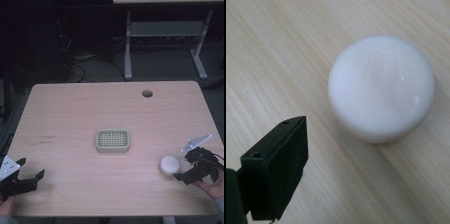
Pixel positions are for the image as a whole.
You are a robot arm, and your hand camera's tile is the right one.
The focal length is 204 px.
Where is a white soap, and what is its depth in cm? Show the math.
Location: (381, 87)
Opposite edges: (334, 111), (429, 63)
Size in the image = sqrt((429 - 334)**2 + (111 - 63)**2) = 106 px
Real size ~ 6.4 cm
Distance = focal length * real size / size in the image = 204 * 6.4 / 106 = 12.3 cm
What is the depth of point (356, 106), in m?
0.12
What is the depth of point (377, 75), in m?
0.12
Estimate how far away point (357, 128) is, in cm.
11.6
